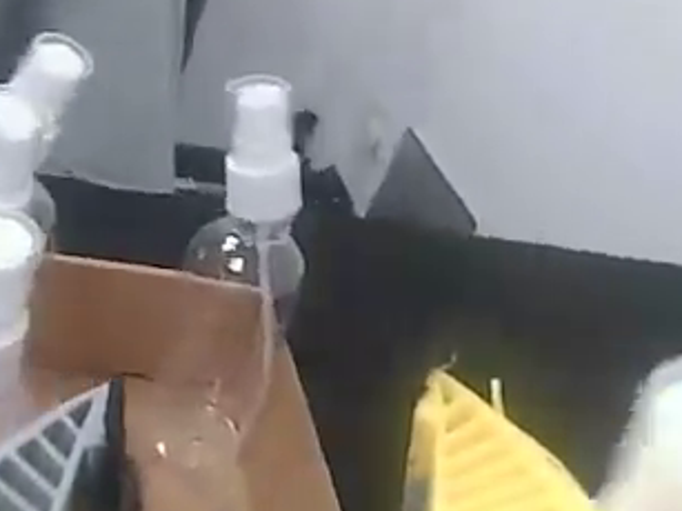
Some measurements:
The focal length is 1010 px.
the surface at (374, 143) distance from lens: 1332 millimeters
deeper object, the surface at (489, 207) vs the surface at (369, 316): The surface at (489, 207)
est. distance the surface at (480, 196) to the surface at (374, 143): 217 millimeters
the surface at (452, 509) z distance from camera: 107 millimeters
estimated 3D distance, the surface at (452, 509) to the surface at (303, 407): 250 millimeters
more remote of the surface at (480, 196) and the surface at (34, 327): The surface at (480, 196)
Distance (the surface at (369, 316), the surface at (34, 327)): 207 millimeters
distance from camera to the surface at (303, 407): 354 millimeters
